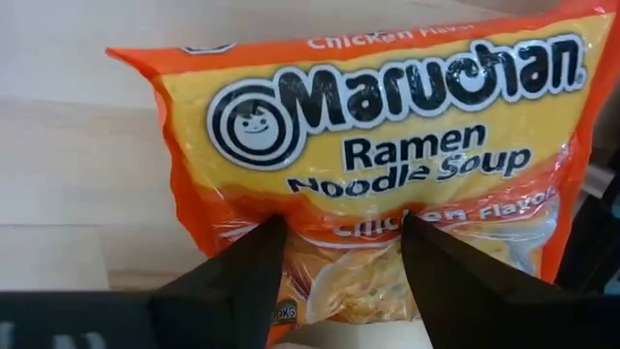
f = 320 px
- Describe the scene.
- A yellow and orange packet of Maruchan chicken flavor ramen noodle soup fills much of the view, with two dark gripper fingers in front of its lower part. Behind it is a pale surface, and some dark objects are partly visible at the right edge.
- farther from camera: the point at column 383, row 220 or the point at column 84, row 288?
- The point at column 84, row 288, by depth.
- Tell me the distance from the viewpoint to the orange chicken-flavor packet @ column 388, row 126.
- Close to 7.7 centimeters.
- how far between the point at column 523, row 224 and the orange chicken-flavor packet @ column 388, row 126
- approx 6.4 centimeters
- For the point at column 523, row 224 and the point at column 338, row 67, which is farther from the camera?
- The point at column 523, row 224 is deeper.
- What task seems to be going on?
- The gripper seems to be picking up or placing a packet of Maruchan ramen noodle soup.
